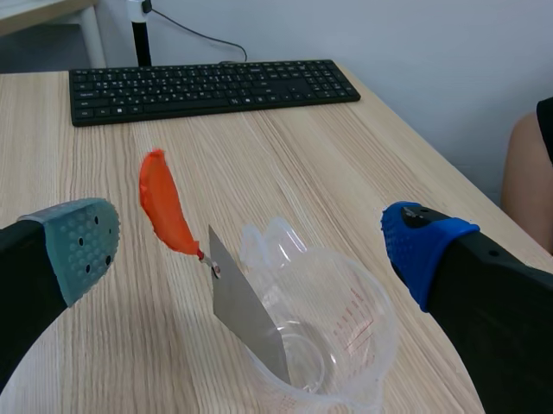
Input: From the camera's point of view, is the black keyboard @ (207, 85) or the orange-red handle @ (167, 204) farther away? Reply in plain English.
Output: Farther: the black keyboard
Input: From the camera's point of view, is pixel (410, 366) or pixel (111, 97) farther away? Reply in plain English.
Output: Farther: pixel (111, 97)
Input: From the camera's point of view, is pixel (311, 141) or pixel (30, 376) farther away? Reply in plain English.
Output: Farther: pixel (311, 141)
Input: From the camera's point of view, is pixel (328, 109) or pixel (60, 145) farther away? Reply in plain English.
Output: Farther: pixel (328, 109)
